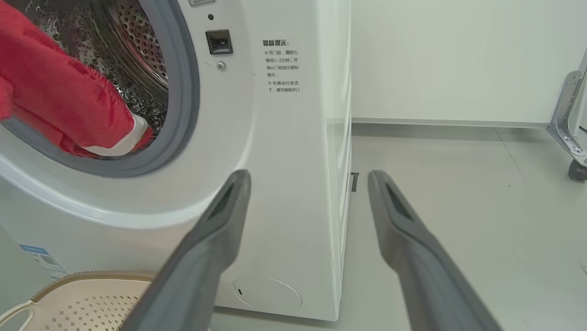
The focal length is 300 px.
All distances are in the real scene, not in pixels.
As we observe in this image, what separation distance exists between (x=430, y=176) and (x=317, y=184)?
58.4cm

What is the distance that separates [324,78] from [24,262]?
0.830m

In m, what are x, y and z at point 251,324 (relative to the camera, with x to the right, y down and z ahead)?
(-0.073, 0.276, 0.509)

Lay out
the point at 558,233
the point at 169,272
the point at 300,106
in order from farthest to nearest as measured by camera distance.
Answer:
the point at 558,233 > the point at 300,106 > the point at 169,272

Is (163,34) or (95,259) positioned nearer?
(163,34)

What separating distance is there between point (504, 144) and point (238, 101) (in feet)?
2.912

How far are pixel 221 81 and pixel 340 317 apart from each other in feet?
1.407

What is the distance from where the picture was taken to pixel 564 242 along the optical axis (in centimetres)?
56.8

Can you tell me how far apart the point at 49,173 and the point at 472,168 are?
90.9 cm

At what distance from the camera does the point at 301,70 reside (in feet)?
0.835

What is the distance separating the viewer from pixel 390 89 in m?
0.844

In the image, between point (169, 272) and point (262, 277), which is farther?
point (262, 277)

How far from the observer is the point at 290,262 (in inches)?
15.79

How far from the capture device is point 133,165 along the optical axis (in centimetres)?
37.3

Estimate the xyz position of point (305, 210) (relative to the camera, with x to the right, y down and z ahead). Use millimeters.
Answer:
(14, 51, 340)

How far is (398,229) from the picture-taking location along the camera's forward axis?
83 mm

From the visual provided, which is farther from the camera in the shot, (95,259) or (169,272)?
(95,259)

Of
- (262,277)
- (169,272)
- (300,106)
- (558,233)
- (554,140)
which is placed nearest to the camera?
(169,272)

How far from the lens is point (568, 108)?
76.2 cm

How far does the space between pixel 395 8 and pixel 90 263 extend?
33.08 inches

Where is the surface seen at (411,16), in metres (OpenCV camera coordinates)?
(0.288, -0.364, 0.732)

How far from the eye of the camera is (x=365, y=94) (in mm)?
867

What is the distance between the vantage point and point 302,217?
34.8cm
